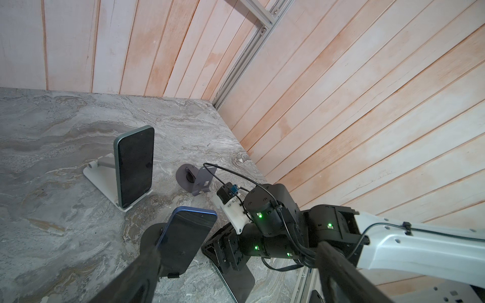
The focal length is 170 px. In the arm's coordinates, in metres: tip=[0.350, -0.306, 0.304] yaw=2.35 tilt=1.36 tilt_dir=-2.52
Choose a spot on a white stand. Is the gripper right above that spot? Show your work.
White stand: pixel (103, 182)
Going straight down, the gripper lands: below the picture
Offset right in the picture ≈ -0.123 m
Offset up in the picture ≈ 0.185 m
Picture right, in the arm's axes = (cos(yaw), sin(yaw)) = (cos(2.35), sin(2.35)) = (-0.703, 0.711)
Picture up, in the arm's axes = (-sin(yaw), cos(yaw)) = (-0.711, -0.703)
Move = offset right · picture right + offset up · picture up = -0.123 · (-0.703, 0.711) + 0.185 · (-0.711, -0.703) = (-0.045, -0.218) m
Goal = tip + move = (0.350, -0.306) + (-0.045, -0.218) = (0.305, -0.524) m
Length of the move = √((-0.045)² + (-0.218)²) = 0.223 m
Lined up (within 0.02 m)? 0.223 ≥ 0.02, so no
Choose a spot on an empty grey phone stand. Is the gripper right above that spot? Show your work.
Empty grey phone stand: pixel (199, 178)
Going straight down, the gripper lands: below the picture
Offset right in the picture ≈ 0.063 m
Offset up in the picture ≈ 0.276 m
Picture right, in the arm's axes = (cos(yaw), sin(yaw)) = (cos(2.35), sin(2.35)) = (-0.703, 0.711)
Picture up, in the arm's axes = (-sin(yaw), cos(yaw)) = (-0.711, -0.703)
Move = offset right · picture right + offset up · picture up = 0.063 · (-0.703, 0.711) + 0.276 · (-0.711, -0.703) = (-0.241, -0.149) m
Goal = tip + move = (0.350, -0.306) + (-0.241, -0.149) = (0.109, -0.455) m
Length of the move = √((-0.241)² + (-0.149)²) = 0.283 m
Lined up (within 0.02 m)? 0.283 ≥ 0.02, so no
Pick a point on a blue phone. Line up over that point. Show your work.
Blue phone: pixel (189, 236)
Going straight down, the gripper lands: below the picture
Offset right in the picture ≈ 0.035 m
Offset up in the picture ≈ 0.088 m
Picture right, in the arm's axes = (cos(yaw), sin(yaw)) = (cos(2.35), sin(2.35)) = (-0.703, 0.711)
Picture up, in the arm's axes = (-sin(yaw), cos(yaw)) = (-0.711, -0.703)
Move = offset right · picture right + offset up · picture up = 0.035 · (-0.703, 0.711) + 0.088 · (-0.711, -0.703) = (-0.087, -0.037) m
Goal = tip + move = (0.350, -0.306) + (-0.087, -0.037) = (0.263, -0.343) m
Length of the move = √((-0.087)² + (-0.037)²) = 0.095 m
Lined up before the move (within 0.02 m)? 0.095 ≥ 0.02, so no
